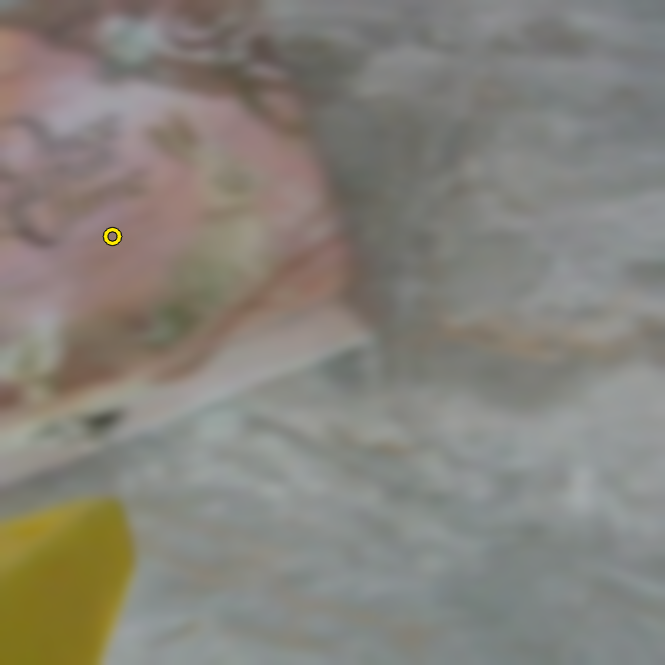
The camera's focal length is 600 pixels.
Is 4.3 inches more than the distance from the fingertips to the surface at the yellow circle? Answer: no
